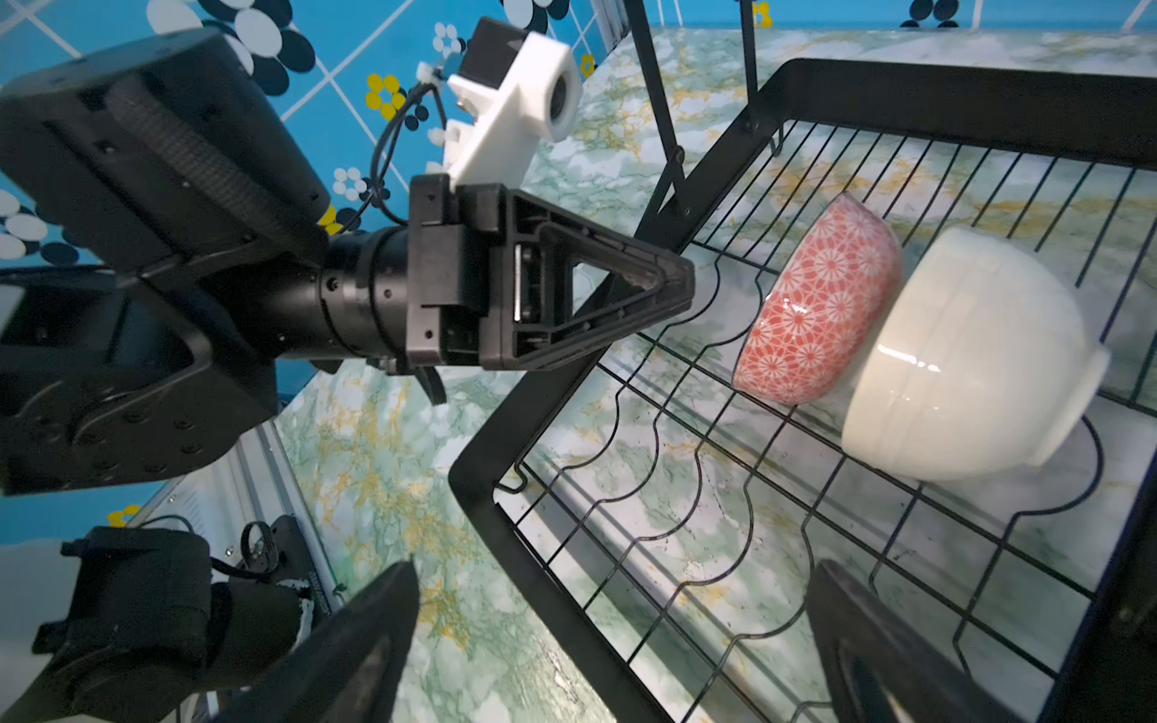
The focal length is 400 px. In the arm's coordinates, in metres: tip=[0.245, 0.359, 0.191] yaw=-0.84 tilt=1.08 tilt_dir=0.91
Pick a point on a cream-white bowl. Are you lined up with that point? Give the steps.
Cream-white bowl: pixel (986, 365)
Going straight down, the gripper lands at: (703, 619)
Offset right in the picture ≈ 0.128 m
Offset up in the picture ≈ 0.071 m
Picture right, in the arm's axes = (cos(yaw), sin(yaw)) = (cos(-0.84), sin(-0.84)) = (0.667, -0.745)
Picture up, in the arm's axes = (-sin(yaw), cos(yaw)) = (0.745, 0.667)
Move = offset right * picture right + offset up * picture up = 0.128 * (0.667, -0.745) + 0.071 * (0.745, 0.667) = (0.138, -0.048) m
Target = tip + move = (0.245, 0.359) + (0.138, -0.048) = (0.383, 0.311) m
Length of the move = sqrt(0.138^2 + (-0.048)^2) = 0.146 m
Lined up (within 0.02 m)? 0.146 >= 0.02, so no
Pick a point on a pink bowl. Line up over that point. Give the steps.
Pink bowl: pixel (837, 284)
Going straight down, the gripper lands at: (703, 619)
Offset right in the picture ≈ 0.090 m
Offset up in the picture ≈ 0.115 m
Picture right, in the arm's axes = (cos(yaw), sin(yaw)) = (cos(-0.84), sin(-0.84)) = (0.667, -0.745)
Picture up, in the arm's axes = (-sin(yaw), cos(yaw)) = (0.745, 0.667)
Move = offset right * picture right + offset up * picture up = 0.090 * (0.667, -0.745) + 0.115 * (0.745, 0.667) = (0.146, 0.010) m
Target = tip + move = (0.245, 0.359) + (0.146, 0.010) = (0.391, 0.369) m
Length of the move = sqrt(0.146^2 + 0.010^2) = 0.146 m
Lined up before the move (within 0.02 m)? 0.146 >= 0.02, so no
